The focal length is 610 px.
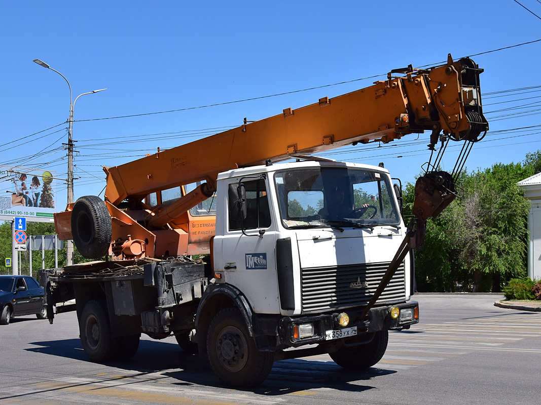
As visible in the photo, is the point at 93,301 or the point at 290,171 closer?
the point at 290,171

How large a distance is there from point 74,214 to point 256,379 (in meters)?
5.44

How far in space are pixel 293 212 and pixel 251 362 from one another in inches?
75.0

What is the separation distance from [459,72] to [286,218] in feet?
8.75

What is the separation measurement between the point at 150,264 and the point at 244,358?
2.21 metres

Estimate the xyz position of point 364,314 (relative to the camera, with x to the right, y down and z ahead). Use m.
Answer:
(1.15, 1.37, 7.42)

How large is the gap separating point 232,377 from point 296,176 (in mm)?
2650

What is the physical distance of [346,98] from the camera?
8.10 metres

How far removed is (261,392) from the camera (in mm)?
7430

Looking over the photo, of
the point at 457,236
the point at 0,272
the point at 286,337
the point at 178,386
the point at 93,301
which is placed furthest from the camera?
the point at 0,272

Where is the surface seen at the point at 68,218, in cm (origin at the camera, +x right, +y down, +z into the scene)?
(-392, 31, 1193)

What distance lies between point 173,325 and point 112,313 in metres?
1.78

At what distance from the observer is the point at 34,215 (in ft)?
143

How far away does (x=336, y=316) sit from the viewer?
23.5 ft

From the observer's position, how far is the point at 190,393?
7.57 metres

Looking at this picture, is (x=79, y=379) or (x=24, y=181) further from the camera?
(x=24, y=181)

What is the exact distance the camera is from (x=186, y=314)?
9053mm

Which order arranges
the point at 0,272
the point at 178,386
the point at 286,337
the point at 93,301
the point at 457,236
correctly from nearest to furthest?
1. the point at 286,337
2. the point at 178,386
3. the point at 93,301
4. the point at 457,236
5. the point at 0,272

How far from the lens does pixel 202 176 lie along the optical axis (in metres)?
10.1

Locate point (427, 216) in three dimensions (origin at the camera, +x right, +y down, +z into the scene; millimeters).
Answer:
(1892, 168, 7319)

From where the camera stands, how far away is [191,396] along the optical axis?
7.40 m

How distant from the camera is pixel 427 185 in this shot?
24.2 feet

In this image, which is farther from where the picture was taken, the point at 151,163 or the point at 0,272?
the point at 0,272
